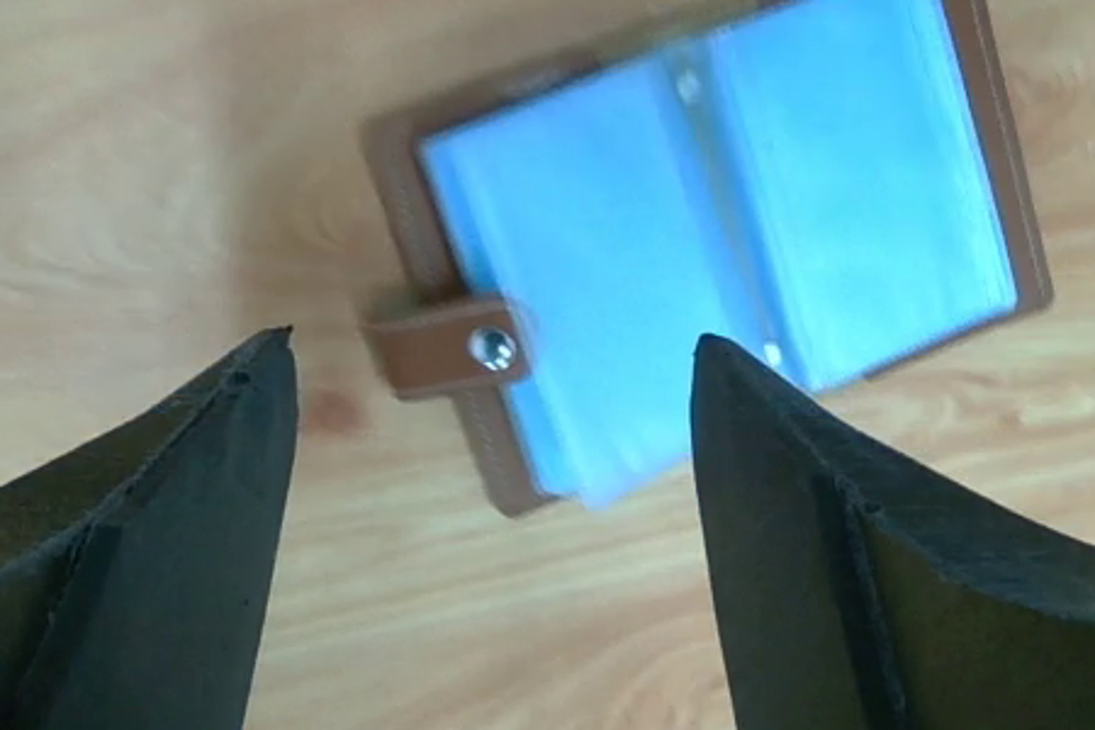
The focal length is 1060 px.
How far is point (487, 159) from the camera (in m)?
0.24
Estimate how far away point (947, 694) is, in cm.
6.4
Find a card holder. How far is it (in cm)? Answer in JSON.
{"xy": [736, 176], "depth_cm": 25.6}
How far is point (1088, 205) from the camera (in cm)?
28.5
